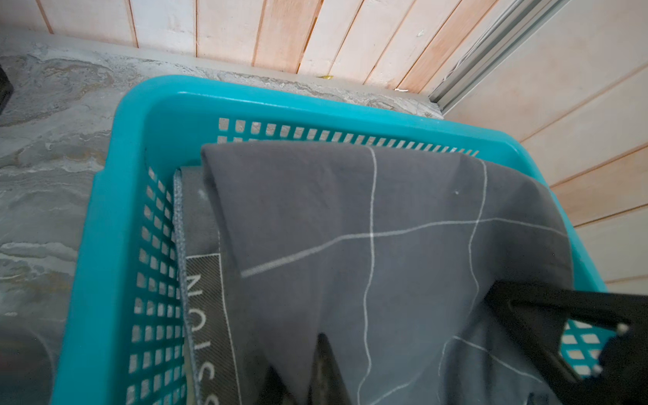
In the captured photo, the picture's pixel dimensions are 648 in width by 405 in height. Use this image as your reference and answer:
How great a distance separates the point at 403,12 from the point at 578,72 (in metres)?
0.225

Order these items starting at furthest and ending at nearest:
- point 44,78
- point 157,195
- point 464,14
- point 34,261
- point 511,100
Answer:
point 511,100 > point 464,14 > point 44,78 > point 34,261 > point 157,195

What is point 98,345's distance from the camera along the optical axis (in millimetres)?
85

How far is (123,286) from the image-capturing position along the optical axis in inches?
3.80

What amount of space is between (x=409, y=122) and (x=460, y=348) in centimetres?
14.8

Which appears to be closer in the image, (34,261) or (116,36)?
(34,261)

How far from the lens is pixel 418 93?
1.530 feet

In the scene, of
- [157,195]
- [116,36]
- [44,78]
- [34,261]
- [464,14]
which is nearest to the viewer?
[157,195]

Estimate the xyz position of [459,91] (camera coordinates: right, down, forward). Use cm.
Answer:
(22.2, -17.3, 44.5)

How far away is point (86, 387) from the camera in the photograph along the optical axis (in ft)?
0.263

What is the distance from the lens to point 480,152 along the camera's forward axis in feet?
0.870

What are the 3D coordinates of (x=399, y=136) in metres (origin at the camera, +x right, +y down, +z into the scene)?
(0.058, -0.049, 0.208)

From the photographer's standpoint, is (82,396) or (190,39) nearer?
(82,396)

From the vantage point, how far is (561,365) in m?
0.141

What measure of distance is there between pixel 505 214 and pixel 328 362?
0.482ft

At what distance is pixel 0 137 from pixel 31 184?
0.149 ft

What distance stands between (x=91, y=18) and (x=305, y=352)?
13.91 inches

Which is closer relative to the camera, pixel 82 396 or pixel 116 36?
pixel 82 396

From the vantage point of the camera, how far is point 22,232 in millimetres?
162

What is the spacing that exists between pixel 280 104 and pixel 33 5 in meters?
0.279

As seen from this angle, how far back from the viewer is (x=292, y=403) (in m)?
0.066

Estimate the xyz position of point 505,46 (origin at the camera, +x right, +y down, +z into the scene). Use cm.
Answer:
(25.2, -20.5, 38.0)

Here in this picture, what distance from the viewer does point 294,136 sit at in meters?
0.180
